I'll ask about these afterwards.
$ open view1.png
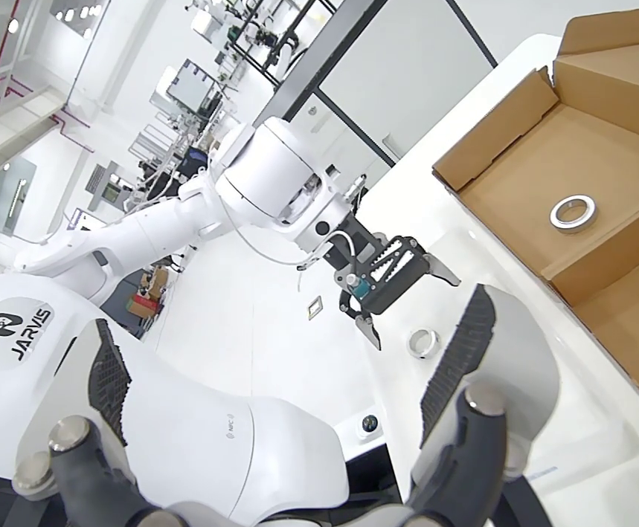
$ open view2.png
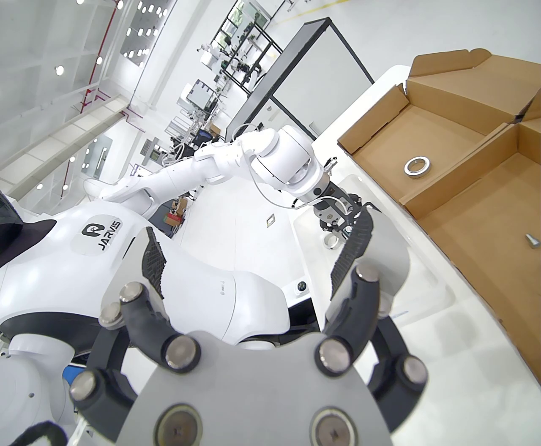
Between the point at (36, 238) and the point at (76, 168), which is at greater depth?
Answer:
the point at (76, 168)
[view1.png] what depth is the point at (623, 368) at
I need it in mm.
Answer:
around 341 millimeters
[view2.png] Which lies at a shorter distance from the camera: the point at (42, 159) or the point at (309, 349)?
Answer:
the point at (309, 349)
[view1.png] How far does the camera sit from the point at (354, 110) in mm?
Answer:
around 976 millimeters
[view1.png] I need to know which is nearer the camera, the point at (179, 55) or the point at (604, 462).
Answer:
the point at (604, 462)
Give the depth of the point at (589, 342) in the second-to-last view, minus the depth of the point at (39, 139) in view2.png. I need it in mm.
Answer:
-3691 millimeters
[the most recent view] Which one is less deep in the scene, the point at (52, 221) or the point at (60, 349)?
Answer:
the point at (60, 349)
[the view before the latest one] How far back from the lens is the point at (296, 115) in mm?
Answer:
around 943 millimeters
